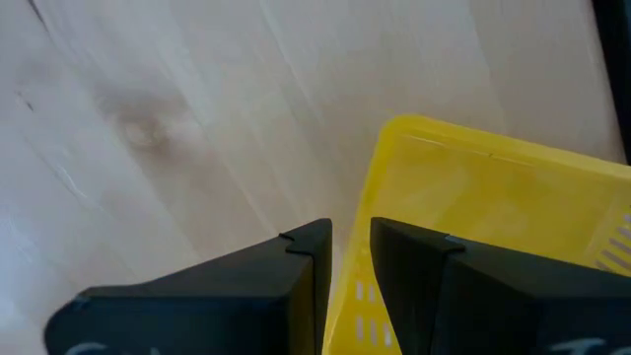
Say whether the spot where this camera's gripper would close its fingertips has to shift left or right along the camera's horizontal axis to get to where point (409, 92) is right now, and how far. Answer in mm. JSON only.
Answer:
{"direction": "right", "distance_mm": 37}

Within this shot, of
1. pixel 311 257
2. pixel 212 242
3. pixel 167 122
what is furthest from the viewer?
pixel 212 242

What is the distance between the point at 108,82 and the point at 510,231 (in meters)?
0.232

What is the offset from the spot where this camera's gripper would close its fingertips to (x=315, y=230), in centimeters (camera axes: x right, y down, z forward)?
(-1.1, -0.5, -1.9)

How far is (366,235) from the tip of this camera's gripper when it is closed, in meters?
0.079

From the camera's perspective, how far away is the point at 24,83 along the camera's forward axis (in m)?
0.166

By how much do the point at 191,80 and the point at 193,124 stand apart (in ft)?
0.075

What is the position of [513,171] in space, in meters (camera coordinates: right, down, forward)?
(0.104, -0.005, 0.169)

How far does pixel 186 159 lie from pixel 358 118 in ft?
0.316

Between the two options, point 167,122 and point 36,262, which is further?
point 36,262

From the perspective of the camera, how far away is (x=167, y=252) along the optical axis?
0.638ft

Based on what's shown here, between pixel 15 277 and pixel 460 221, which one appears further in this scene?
pixel 15 277

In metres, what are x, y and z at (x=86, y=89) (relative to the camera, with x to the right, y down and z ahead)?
(-0.122, -0.048, 0.166)

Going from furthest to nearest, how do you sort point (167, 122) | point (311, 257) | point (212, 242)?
point (212, 242)
point (167, 122)
point (311, 257)

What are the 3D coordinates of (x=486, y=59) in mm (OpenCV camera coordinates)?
(84, -60, 157)

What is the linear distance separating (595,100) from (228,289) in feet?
0.673

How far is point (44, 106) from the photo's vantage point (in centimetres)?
17.0

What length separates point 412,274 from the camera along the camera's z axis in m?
0.069

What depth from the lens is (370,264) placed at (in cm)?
18.9

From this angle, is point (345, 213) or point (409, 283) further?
point (345, 213)

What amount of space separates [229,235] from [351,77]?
11.3cm

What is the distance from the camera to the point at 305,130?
0.170 m

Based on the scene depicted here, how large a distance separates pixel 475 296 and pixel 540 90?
15.6 centimetres

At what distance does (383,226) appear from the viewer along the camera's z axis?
3.75 inches

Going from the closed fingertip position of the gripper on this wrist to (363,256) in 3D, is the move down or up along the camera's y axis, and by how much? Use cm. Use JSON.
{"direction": "down", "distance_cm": 2.6}

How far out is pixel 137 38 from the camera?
0.158m

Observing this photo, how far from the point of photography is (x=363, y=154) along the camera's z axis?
0.173 m
